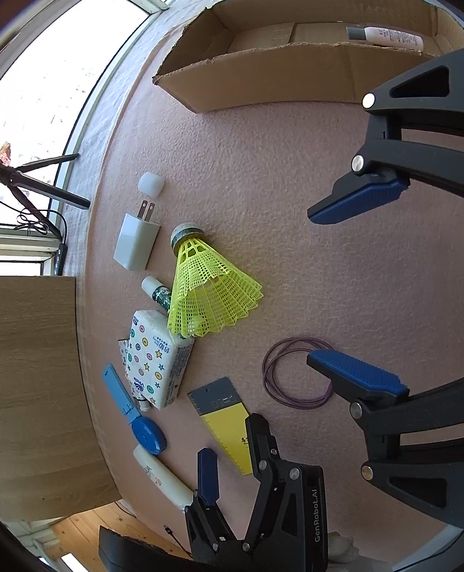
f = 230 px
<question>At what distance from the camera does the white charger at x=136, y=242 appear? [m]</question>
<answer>About 0.190 m</answer>
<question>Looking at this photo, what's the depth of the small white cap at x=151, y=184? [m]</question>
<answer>About 0.198 m</answer>
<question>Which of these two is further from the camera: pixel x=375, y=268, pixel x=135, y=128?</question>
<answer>Pixel x=135, y=128</answer>
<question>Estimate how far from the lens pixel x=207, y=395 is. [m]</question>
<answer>About 0.179 m</answer>
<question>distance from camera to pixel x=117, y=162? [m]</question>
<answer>About 0.252 m</answer>
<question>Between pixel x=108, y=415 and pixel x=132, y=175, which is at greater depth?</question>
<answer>Pixel x=108, y=415</answer>
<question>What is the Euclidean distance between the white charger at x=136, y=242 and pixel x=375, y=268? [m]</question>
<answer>About 0.188 m</answer>
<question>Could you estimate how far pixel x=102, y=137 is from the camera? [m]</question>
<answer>About 0.298 m</answer>
